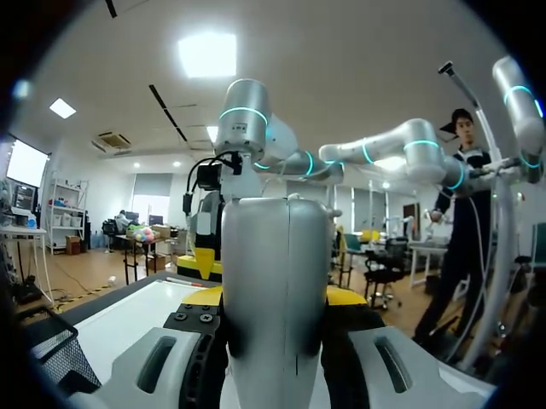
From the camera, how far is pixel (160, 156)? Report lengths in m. ~3.5 meters
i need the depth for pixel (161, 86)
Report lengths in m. ~1.5 meters
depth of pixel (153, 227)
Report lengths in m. ~2.1 meters
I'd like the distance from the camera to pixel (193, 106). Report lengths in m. ~2.1 meters
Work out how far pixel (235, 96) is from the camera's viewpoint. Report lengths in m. ~0.3 meters
